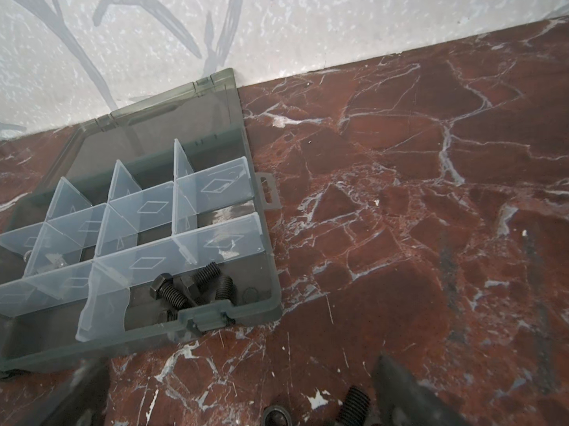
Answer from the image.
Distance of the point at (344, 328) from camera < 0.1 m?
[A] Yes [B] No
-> [B] No
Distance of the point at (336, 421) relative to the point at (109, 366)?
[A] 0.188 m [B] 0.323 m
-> [A] 0.188 m
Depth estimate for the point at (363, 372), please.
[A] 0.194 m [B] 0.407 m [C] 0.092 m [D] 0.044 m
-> [A] 0.194 m
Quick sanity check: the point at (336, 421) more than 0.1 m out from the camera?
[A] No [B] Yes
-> [B] Yes
